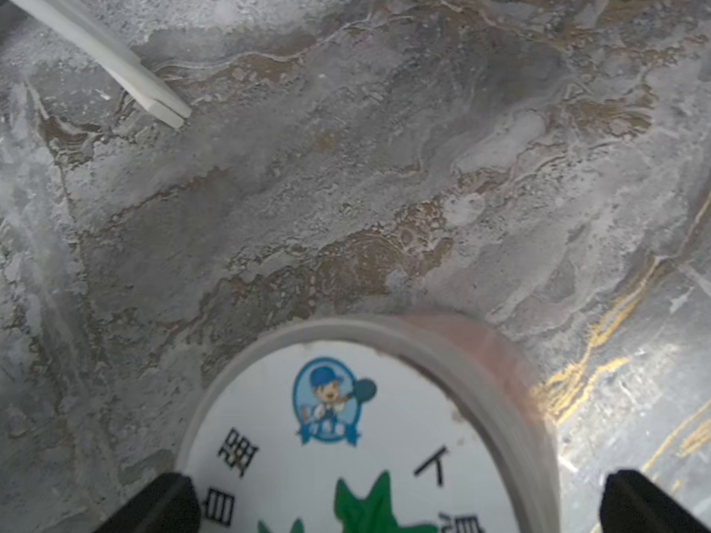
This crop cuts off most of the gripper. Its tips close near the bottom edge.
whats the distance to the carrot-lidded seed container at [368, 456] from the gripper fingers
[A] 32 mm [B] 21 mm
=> B
